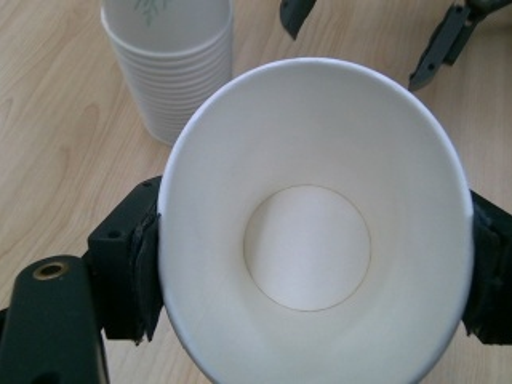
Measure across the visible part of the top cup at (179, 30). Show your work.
Actual span ≈ 6.3 cm
Opposite edges: (106, 30), (226, 30)
Span in pixels = 226 − 106 = 120 px
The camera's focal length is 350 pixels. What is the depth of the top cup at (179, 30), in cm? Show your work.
Depth = focal length × actual span ÷ span in pixels = 350 × 6.3 ÷ 120 = 18.4 cm
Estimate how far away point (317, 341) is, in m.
0.097
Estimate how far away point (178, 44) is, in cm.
17.8
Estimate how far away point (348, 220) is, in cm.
13.5
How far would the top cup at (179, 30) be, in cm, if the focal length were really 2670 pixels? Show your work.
Depth = focal length × actual span ÷ span in pixels = 2670 × 6.3 ÷ 120 = 140.2 cm
